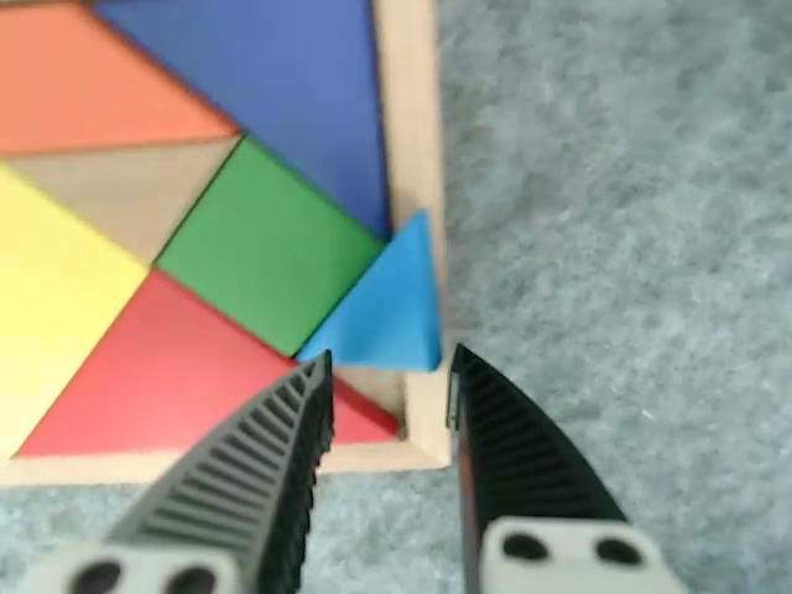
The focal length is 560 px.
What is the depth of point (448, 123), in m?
0.116
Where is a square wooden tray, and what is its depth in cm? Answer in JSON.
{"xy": [410, 123], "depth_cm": 11.5}
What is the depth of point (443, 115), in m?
0.115
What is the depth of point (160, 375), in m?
0.139
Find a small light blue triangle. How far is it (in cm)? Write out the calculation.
Position in the image: (389, 311)
Endpoints: (357, 282), (441, 350)
Size in the image = √((441 − 357)² + (350 − 282)²) = 108 px
Actual size ≈ 2.5 cm
Depth = focal length × actual size / size in the image = 560 × 2.5 / 108 = 13.0 cm
